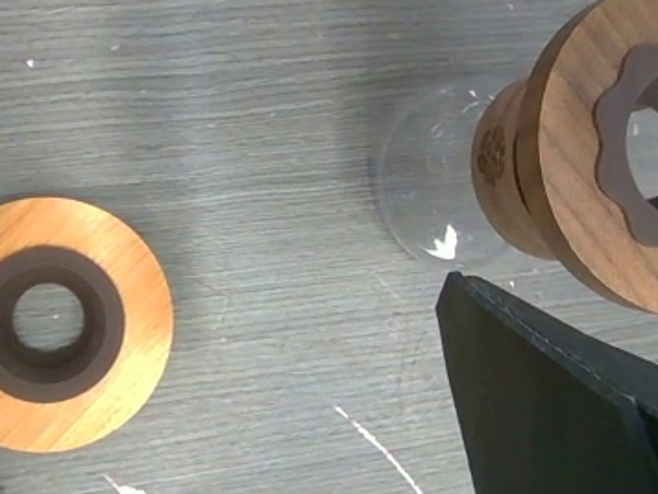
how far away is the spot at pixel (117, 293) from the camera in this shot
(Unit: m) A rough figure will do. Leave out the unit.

0.31

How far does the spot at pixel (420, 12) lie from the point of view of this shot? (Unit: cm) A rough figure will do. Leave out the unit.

38

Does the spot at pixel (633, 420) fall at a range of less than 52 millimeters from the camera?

no

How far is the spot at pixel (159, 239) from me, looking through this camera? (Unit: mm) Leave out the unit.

340

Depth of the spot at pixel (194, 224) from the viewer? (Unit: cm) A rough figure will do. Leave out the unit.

34

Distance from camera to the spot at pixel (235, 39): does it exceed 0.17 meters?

yes

